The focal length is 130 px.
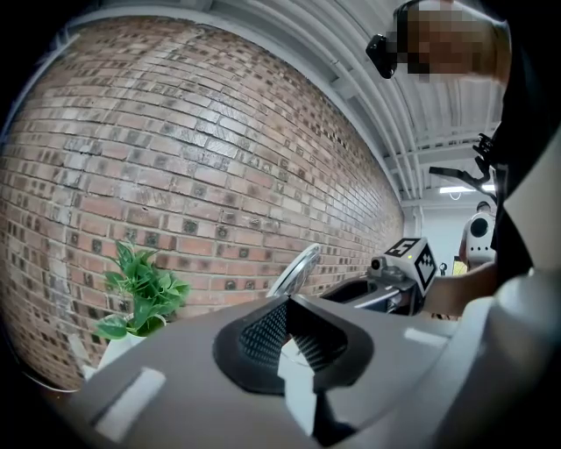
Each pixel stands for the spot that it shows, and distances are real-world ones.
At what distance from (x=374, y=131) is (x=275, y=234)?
7.044ft

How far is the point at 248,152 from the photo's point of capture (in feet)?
1.590

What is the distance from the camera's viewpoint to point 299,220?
2.082 ft

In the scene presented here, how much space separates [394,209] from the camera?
1.902 m

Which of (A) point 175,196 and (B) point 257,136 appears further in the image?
(B) point 257,136

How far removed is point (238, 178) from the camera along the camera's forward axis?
46.8 cm

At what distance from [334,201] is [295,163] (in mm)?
357

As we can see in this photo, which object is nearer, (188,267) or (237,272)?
(188,267)

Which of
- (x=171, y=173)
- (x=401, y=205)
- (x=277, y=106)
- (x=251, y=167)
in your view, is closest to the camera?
(x=171, y=173)

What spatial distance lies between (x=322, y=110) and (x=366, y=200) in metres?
0.869

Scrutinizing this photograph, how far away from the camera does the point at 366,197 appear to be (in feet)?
3.703

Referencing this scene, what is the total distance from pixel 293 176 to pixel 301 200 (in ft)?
0.405

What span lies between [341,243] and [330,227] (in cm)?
17.5

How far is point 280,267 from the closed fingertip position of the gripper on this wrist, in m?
0.486

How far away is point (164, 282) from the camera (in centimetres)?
25.2

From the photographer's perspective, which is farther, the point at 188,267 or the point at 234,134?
the point at 234,134

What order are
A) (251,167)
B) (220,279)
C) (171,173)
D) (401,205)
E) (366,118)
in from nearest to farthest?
(171,173), (220,279), (251,167), (366,118), (401,205)

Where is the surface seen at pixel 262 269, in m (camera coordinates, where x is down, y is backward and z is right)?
(0.178, -0.526, -0.083)

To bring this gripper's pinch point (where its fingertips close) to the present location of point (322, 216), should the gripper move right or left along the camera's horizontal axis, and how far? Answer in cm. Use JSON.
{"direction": "right", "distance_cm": 21.6}

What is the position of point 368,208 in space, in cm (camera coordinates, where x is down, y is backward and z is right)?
(-17.7, -115.0, 83.4)

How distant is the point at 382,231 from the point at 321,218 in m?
1.274

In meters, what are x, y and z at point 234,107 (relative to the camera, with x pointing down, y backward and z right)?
(-0.511, -0.435, -0.207)

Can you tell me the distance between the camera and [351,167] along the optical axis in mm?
965

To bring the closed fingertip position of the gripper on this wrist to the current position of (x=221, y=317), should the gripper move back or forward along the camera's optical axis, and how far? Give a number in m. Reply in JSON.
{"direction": "back", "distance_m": 0.047}

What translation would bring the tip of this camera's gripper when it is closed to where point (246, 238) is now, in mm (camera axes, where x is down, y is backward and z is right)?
(-6, -379, -144)

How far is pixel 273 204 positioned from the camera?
555 mm

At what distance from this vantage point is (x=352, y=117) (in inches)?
41.95
